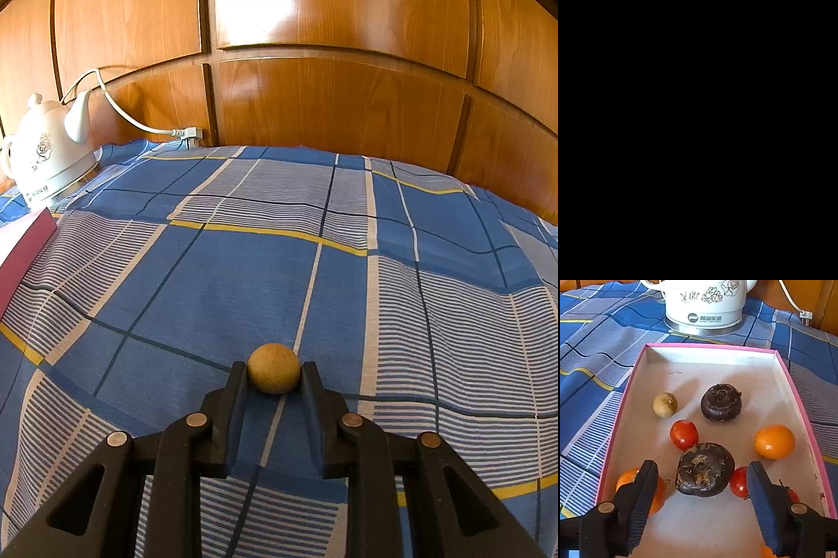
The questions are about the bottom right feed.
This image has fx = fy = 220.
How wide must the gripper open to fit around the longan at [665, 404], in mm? 25 mm
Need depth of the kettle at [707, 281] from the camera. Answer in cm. 30 cm
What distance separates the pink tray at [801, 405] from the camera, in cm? 22 cm
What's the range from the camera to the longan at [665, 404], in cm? 22 cm
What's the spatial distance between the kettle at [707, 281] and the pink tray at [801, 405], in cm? 23 cm
